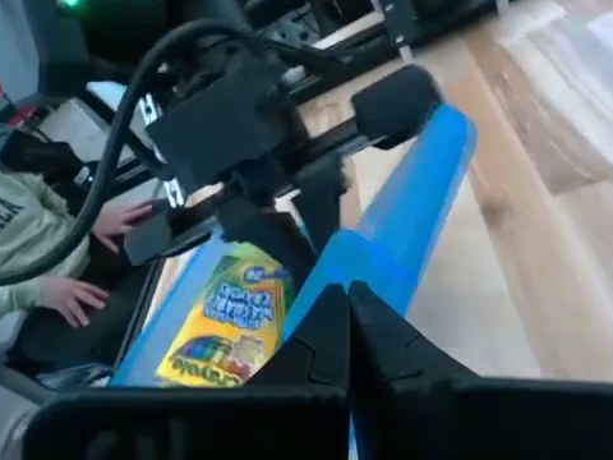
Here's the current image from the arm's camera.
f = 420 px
Depth-wise, the point at (x=545, y=170) or the point at (x=563, y=302): which comes first?
Answer: The point at (x=563, y=302)
Is the distance from the camera to the point at (x=26, y=230) greater than the distance to the point at (x=353, y=350)? (yes/no)
Answer: Yes
From the camera, how far is the point at (x=296, y=239) (mm)? No need to be exact.
Answer: 225 millimetres
If I'm looking through this camera, how far away is the point at (x=605, y=320) (mm)? No need to be exact.
Answer: 206 millimetres
How far back from the lens is the point at (x=393, y=137) (mm)? No need to be exact.
Answer: 239 millimetres
Estimate the real-world distance between the point at (x=353, y=350) and the point at (x=563, y=302). (in mm) No need to be exact.
Answer: 191 millimetres
